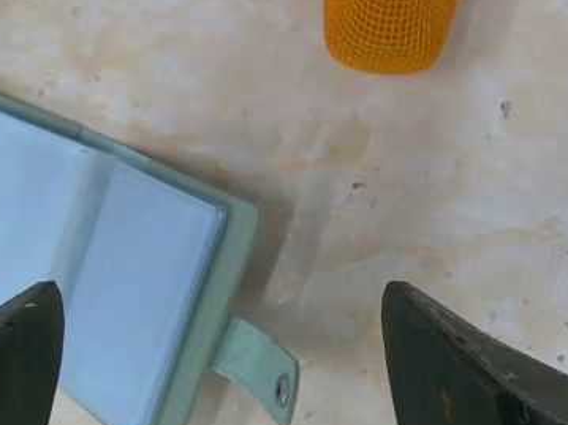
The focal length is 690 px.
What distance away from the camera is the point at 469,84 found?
0.836 feet

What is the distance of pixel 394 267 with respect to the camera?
26.1cm

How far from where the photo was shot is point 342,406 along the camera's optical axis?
0.266 m

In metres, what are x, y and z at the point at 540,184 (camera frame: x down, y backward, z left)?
(-0.010, -0.249, -0.091)

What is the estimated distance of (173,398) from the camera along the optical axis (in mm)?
258

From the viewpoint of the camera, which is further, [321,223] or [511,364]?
[321,223]

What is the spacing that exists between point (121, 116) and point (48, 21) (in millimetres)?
57

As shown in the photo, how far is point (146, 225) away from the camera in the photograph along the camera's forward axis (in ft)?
0.878

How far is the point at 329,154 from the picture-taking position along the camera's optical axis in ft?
0.875

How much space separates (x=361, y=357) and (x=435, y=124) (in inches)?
3.64

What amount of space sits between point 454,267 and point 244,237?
0.078 metres

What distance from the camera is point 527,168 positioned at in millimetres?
250

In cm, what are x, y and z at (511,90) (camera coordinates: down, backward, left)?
(-4.4, -25.1, -8.2)

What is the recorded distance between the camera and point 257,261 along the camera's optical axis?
273mm

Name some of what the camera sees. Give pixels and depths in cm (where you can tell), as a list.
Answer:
- stud [282, 392]
- card holder [84, 263]: 27.8 cm

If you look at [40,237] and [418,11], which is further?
[40,237]

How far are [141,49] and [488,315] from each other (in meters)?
0.174

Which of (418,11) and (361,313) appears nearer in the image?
(418,11)
